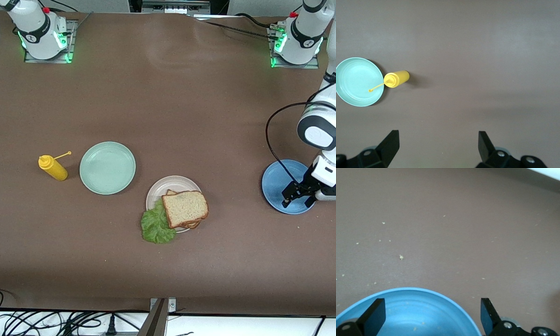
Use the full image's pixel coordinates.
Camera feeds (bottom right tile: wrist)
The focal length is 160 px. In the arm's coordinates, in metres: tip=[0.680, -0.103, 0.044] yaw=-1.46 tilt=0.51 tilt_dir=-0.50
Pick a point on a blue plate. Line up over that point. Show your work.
Blue plate: pixel (413, 315)
Going straight down, the gripper lands at: (428, 300)
Error right in the image ≈ -0.015 m
Error up in the image ≈ -0.016 m
Image right, in the arm's axes = (cos(yaw), sin(yaw)) = (cos(-1.46), sin(-1.46)) = (0.111, -0.994)
Image up, in the arm's axes = (-sin(yaw), cos(yaw)) = (0.994, 0.111)
Move = error right × image right + error up × image up = -0.015 × (0.111, -0.994) + (-0.016) × (0.994, 0.111) = (-0.018, 0.013) m
Goal = tip + move = (0.680, -0.103) + (-0.018, 0.013) = (0.662, -0.090) m
Length of the move = √((-0.018)² + 0.013²) = 0.022 m
Lined up before the move (within 0.02 m)? 0.022 ≥ 0.02, so no
